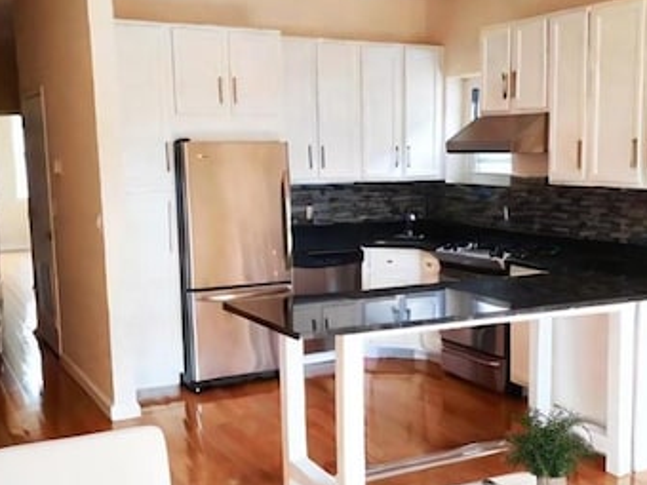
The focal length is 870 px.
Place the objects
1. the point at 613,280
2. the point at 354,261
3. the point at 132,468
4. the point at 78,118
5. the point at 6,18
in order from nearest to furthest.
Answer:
the point at 132,468 < the point at 613,280 < the point at 78,118 < the point at 354,261 < the point at 6,18

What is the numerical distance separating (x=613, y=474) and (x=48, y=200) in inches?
174

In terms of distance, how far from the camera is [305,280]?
19.4 feet

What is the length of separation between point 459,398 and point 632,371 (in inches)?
59.5

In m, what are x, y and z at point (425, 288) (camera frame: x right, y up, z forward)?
(0.47, -0.21, 3.93)

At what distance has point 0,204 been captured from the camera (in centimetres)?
1342

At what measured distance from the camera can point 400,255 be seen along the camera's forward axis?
5930mm

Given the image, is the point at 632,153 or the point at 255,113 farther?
the point at 255,113

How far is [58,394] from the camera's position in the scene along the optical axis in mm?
5531

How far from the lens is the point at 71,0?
4.99 metres

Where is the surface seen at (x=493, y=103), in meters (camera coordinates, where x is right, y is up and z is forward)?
(1.04, 0.84, 5.22)

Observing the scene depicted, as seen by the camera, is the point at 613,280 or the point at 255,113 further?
the point at 255,113

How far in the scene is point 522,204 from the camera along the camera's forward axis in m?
5.78

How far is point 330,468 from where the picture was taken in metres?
4.04

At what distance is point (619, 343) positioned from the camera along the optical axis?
3715 mm

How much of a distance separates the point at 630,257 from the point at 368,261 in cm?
195

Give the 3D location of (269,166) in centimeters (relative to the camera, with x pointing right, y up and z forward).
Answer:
(-33, 48, 553)

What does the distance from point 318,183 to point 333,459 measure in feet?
8.32

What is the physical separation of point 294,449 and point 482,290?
108cm

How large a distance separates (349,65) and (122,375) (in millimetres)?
2674

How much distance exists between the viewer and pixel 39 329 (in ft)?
24.6

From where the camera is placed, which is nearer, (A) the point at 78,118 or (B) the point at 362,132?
(A) the point at 78,118

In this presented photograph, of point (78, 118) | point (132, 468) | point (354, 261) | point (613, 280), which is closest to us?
point (132, 468)
